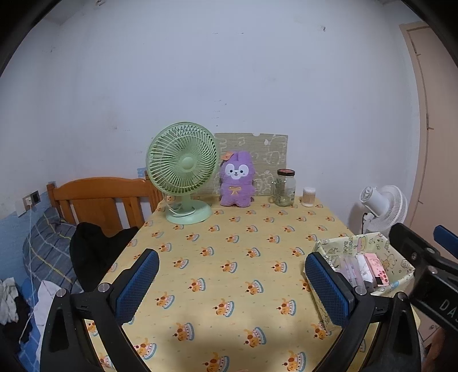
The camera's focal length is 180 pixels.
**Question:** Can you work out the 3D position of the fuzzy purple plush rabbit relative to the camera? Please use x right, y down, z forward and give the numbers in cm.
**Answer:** (2.3, -7.7, 65.9)

